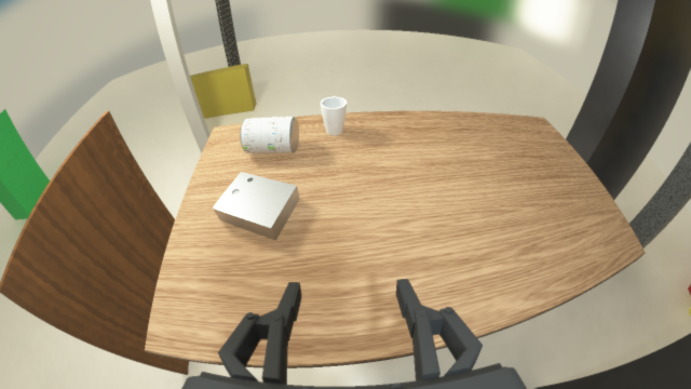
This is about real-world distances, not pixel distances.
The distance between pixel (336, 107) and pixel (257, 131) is 18.7 centimetres.
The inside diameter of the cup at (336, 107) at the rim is 4.9 centimetres.
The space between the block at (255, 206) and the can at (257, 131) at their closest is 7.0 centimetres.
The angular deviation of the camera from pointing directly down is 42 degrees.
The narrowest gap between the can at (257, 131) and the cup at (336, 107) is 5.6 centimetres.
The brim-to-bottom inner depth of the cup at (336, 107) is 7.1 centimetres.
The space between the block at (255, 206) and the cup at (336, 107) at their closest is 18.7 centimetres.
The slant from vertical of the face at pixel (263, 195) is 90 degrees.
